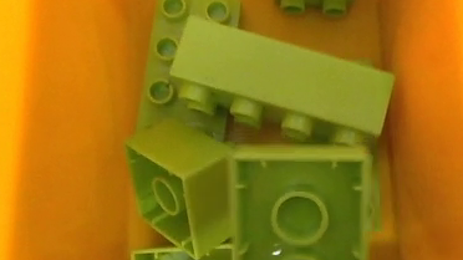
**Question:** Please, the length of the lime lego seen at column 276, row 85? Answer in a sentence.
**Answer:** Measured along its longest side, the lime lego seen at column 276, row 85 is about 6.2 cm.

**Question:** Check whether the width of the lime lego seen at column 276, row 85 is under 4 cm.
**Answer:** Yes.

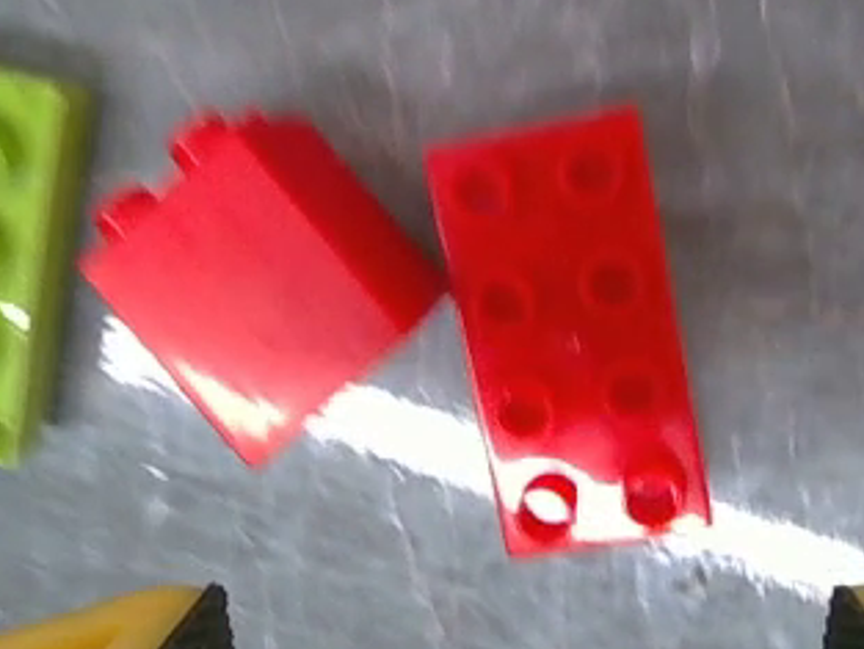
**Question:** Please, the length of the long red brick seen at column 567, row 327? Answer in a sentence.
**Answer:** Measured along its longest side, the long red brick seen at column 567, row 327 is about 6.2 cm.

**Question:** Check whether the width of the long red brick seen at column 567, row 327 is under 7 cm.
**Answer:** Yes.

